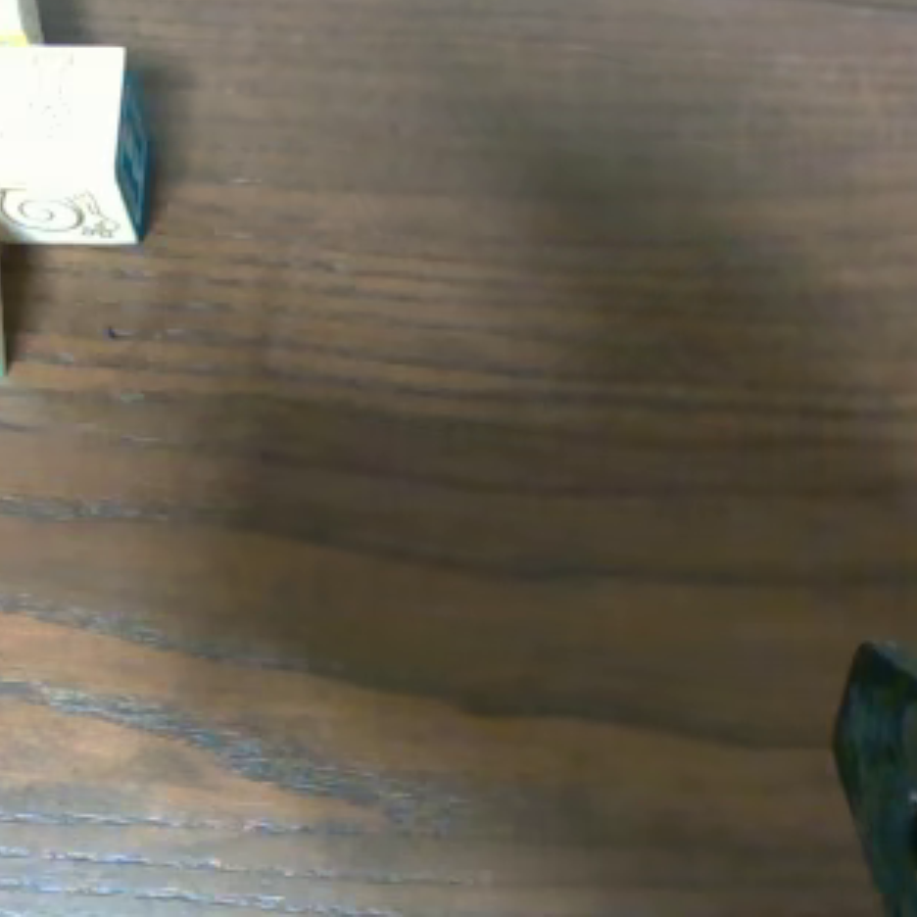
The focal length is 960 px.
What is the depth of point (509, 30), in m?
0.229
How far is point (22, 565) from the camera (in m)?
0.184
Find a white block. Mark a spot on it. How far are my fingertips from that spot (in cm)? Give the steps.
Where the fingertips would meet: pixel (344, 734), depth: about 9.5 cm
White block: pixel (51, 142), depth: about 18.0 cm
Forward = object depth - fingertip depth = 18.0 - 9.5 = 8.5 cm
Right of the fingertips: about -5.6 cm
Down from the fingertips: about -8.0 cm
Straight-line distance = sqrt(forward^2 + right^2 + down^2) = sqrt(8.5^2 + (-5.6)^2 + (-8.0)^2) = 12.9 cm
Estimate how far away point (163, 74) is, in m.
0.222
